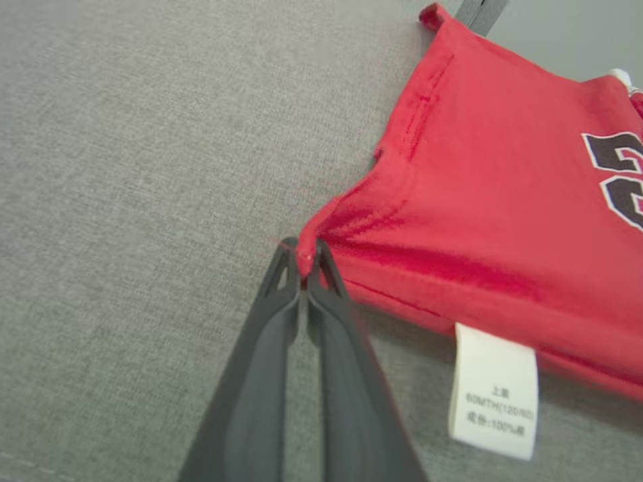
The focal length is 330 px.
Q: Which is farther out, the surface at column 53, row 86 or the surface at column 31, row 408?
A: The surface at column 53, row 86.
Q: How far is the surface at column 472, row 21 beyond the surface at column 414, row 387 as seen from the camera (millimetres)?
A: About 500 mm.
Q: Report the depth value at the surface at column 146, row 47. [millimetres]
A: About 172 mm.
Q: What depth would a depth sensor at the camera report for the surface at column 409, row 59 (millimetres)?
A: About 242 mm.
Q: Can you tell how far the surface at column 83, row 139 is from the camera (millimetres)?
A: About 128 mm.
